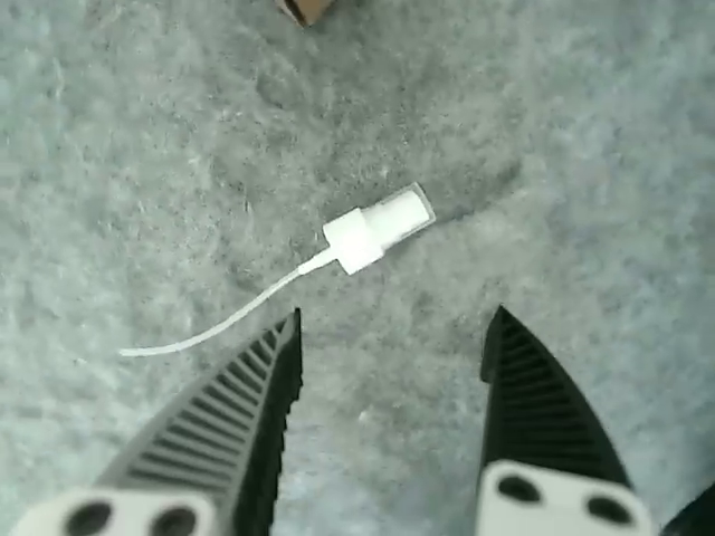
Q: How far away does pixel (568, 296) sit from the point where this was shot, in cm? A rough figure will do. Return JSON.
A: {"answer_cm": 21}
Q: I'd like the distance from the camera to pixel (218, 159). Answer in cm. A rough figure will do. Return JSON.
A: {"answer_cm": 20}
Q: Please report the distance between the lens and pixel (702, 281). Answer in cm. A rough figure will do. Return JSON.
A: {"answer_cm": 20}
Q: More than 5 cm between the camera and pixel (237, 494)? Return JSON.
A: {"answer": true}
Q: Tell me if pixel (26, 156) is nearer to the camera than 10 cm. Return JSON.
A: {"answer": false}
